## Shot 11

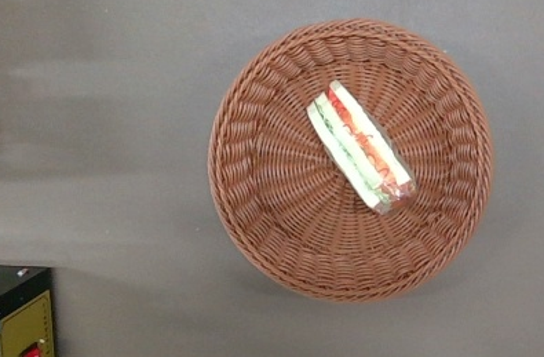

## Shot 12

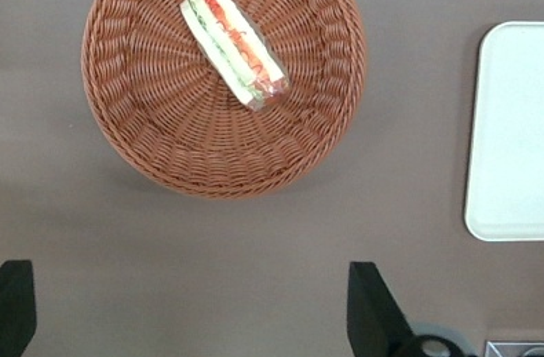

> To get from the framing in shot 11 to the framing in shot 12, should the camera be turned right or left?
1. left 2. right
2
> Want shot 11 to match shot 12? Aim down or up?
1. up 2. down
2
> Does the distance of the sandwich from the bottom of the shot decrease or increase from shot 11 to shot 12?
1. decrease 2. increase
2
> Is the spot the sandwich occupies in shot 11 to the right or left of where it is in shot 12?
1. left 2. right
2
